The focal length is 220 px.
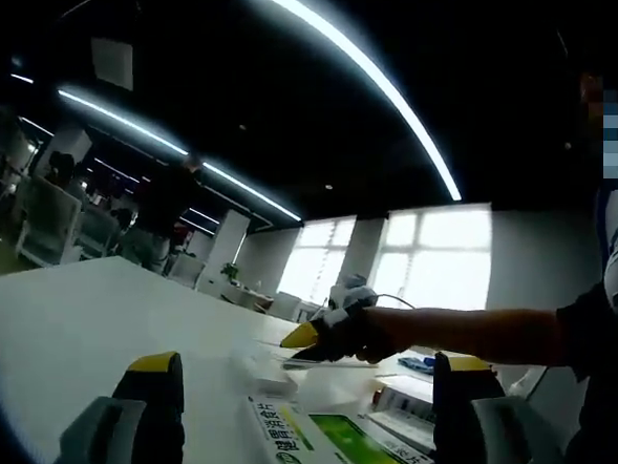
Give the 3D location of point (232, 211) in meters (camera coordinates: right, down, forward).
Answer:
(-2.187, -0.611, 6.114)

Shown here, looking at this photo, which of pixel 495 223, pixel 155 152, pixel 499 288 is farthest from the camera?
pixel 155 152

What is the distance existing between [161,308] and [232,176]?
13.995 feet

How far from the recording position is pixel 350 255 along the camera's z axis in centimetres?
369.7

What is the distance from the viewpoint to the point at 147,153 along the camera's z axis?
3867 millimetres

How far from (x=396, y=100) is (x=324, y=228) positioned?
3369 millimetres

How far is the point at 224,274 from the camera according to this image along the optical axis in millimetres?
3857

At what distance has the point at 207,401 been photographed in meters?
0.162

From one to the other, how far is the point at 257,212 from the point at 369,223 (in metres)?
3.482

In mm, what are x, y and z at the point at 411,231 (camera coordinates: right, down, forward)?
(1498, -31, 3014)

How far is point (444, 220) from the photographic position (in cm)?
265.0

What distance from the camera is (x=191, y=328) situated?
0.393 metres

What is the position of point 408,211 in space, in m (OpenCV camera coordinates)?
(1.552, -0.345, 3.235)

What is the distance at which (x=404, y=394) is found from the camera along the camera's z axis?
234 millimetres

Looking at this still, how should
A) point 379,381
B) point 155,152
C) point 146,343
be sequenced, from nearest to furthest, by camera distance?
point 146,343 → point 379,381 → point 155,152

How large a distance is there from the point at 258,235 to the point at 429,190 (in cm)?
481.1

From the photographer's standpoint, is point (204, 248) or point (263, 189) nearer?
point (263, 189)

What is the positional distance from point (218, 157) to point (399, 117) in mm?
3303

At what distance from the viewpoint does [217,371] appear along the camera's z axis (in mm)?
250

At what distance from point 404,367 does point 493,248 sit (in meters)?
2.120

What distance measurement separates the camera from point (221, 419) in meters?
0.141

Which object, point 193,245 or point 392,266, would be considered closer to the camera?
point 392,266

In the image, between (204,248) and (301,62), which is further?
(204,248)
